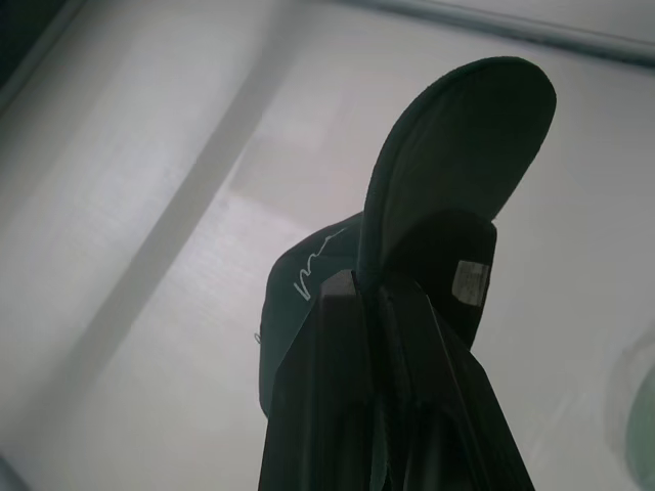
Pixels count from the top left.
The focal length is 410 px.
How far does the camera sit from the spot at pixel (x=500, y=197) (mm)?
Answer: ~142 mm
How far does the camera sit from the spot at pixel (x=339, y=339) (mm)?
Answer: ~67 mm
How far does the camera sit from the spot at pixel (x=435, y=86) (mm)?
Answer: ~86 mm
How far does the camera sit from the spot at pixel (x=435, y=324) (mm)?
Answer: ~72 mm
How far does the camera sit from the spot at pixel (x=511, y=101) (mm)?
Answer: ~106 mm
